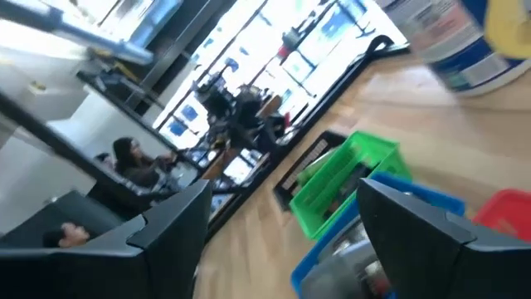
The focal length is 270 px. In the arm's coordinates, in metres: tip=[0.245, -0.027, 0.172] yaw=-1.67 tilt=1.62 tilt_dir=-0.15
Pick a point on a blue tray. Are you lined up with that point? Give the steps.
Blue tray: at (440, 198)
Spot straight below the gripper: below the picture
Offset right in the picture ≈ 0.048 m
Offset up in the picture ≈ 0.097 m
Picture right, in the arm's axes = (cos(yaw), sin(yaw)) = (cos(-1.67), sin(-1.67)) = (-0.099, -0.995)
Picture up, in the arm's axes = (-sin(yaw), cos(yaw)) = (0.995, -0.099)
Move = offset right * picture right + offset up * picture up = 0.048 * (-0.099, -0.995) + 0.097 * (0.995, -0.099) = (0.092, -0.057) m
New position = tip + move = (0.245, -0.027) + (0.092, -0.057) = (0.337, -0.084) m
Length of the move = sqrt(0.092^2 + (-0.057)^2) = 0.108 m
Lined up (within 0.02 m)? 0.108 >= 0.02, so no
